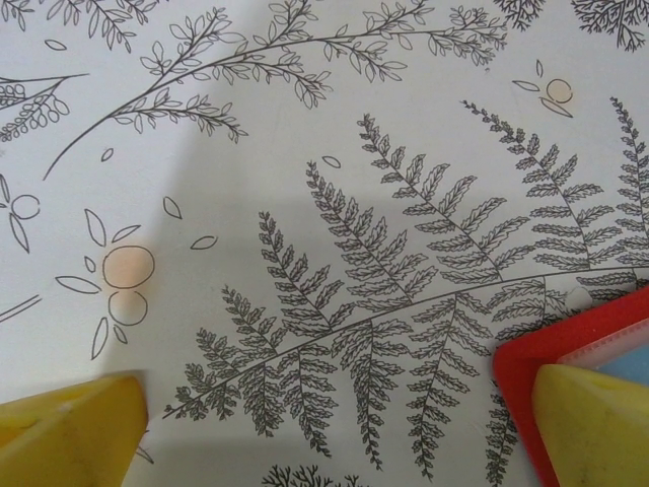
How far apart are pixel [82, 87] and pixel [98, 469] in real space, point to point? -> 9.2 cm.
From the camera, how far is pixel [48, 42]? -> 10.5 cm.
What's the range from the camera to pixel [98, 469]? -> 7.9 cm.
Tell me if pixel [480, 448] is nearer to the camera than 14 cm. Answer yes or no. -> Yes.
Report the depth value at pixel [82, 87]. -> 10.4 cm.
